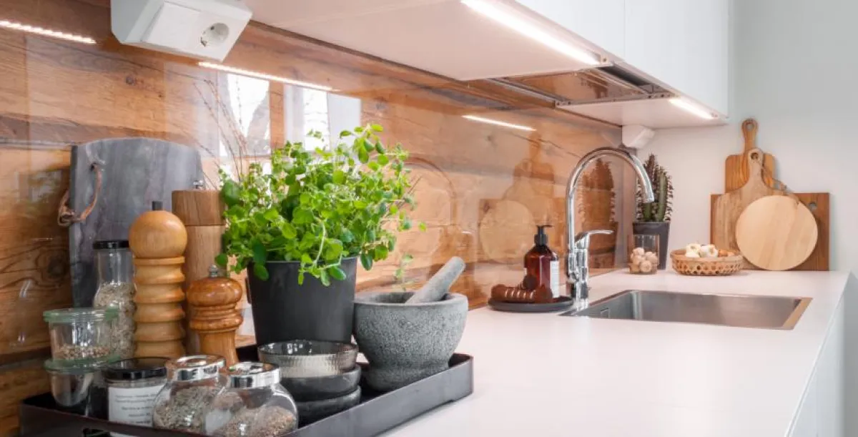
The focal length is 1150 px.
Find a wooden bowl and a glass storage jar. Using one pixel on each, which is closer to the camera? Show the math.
Wooden bowl: pixel (705, 264), depth ~ 318.3 cm
Glass storage jar: pixel (116, 291), depth ~ 136.4 cm
Comparison: 136.4 < 318.3
Answer: glass storage jar
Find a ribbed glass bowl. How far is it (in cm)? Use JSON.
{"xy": [309, 357], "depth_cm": 132.2}
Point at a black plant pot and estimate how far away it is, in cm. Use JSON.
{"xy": [301, 304], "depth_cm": 141.7}
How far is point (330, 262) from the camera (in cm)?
141.1
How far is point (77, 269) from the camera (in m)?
1.40
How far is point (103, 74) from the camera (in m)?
1.45
